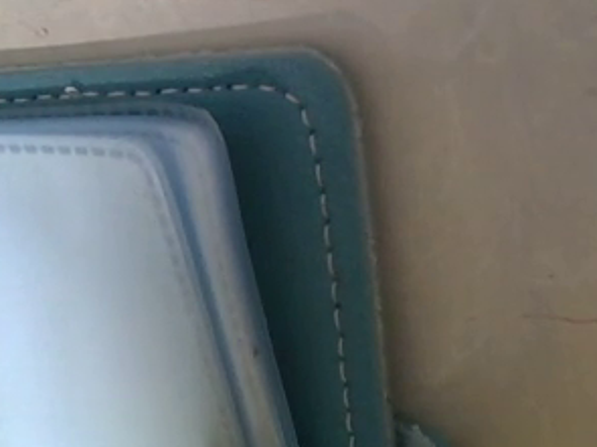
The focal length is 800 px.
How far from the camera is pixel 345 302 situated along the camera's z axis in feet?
0.261

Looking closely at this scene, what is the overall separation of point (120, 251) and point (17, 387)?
0.096 ft

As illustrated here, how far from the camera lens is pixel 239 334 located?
0.081 metres

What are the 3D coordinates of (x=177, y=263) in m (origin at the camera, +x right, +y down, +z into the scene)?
(-0.012, 0.004, 0.079)

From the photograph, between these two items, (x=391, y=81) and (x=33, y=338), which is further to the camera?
(x=33, y=338)

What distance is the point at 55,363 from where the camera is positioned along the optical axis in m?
0.094

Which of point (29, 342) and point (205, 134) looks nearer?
point (205, 134)

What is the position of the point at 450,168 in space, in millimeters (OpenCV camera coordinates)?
(14, -5, 72)

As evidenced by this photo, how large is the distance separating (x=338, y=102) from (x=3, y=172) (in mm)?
37

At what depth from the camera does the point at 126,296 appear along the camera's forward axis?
0.084 m

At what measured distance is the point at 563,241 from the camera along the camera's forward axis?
0.232 feet

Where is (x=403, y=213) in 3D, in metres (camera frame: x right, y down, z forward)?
(0.010, -0.001, 0.075)

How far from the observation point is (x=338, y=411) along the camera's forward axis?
8.5 cm

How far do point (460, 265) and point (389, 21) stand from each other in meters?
0.024

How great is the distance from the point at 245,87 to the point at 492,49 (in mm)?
23

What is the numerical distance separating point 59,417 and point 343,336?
40 mm

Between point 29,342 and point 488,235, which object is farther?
point 29,342

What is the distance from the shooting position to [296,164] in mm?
75

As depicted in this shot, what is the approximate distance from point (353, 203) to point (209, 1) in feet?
0.075

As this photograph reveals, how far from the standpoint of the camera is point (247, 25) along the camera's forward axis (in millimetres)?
73

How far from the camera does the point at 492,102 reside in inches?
2.66
